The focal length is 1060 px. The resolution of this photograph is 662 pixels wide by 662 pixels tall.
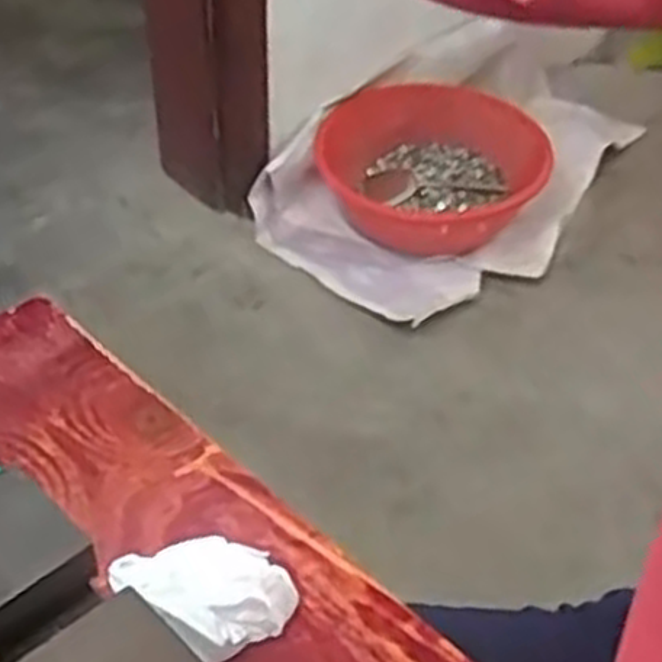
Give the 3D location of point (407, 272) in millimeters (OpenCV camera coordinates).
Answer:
(121, -92, 1709)

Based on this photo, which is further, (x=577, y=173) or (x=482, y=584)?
(x=577, y=173)

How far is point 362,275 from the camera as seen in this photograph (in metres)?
1.714

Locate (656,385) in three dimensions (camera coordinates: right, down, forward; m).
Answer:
(0.470, 0.080, 1.534)

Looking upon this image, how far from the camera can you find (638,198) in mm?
1843

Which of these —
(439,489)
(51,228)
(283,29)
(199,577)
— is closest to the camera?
(199,577)

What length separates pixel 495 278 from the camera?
5.561 feet

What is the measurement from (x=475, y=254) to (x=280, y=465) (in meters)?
0.548

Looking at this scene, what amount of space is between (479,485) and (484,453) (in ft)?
0.205

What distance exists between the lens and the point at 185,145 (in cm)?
187.4

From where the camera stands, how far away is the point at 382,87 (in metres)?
1.869

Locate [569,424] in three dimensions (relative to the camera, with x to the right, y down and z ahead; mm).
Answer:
(335, 132, 1485)

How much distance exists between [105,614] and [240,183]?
1595mm

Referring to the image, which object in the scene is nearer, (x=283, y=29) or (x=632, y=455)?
(x=632, y=455)

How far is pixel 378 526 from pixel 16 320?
0.870 meters

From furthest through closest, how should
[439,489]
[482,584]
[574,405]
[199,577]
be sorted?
1. [574,405]
2. [439,489]
3. [482,584]
4. [199,577]

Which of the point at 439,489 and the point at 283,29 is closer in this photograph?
the point at 439,489

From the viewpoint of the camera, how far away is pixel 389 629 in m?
0.380

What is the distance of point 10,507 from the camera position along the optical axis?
329 mm

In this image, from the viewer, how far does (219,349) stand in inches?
62.65

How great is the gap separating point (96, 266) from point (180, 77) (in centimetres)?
36.1

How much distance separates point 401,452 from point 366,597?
1.029 metres

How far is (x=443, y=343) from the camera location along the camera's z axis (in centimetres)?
159.5
